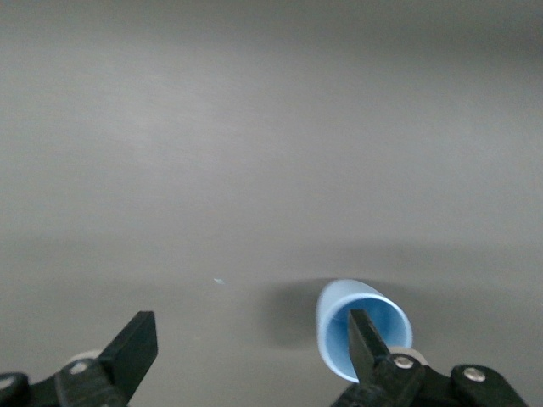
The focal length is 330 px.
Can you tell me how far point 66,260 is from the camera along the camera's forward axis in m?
0.394

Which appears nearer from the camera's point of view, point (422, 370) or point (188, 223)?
point (422, 370)

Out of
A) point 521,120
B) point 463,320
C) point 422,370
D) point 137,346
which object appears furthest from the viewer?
point 463,320

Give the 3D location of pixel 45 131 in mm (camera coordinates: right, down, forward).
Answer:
(-267, -88, 381)

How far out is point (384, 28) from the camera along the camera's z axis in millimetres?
353

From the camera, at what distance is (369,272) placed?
378mm

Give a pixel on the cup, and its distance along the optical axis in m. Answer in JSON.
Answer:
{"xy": [338, 322], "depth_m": 0.376}

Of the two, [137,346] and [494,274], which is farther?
[494,274]

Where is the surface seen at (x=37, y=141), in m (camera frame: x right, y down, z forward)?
(-0.277, -0.077, 0.382)

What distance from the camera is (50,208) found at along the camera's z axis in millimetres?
389

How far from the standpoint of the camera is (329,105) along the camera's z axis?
0.363 meters

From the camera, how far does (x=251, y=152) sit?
1.221 ft

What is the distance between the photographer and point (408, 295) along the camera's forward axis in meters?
0.379

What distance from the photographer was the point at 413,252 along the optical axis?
374 mm

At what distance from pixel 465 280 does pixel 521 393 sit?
0.495 ft

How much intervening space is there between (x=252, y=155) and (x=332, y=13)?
0.578 ft

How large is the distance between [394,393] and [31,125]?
45.5 cm

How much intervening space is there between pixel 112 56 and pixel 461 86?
0.390m
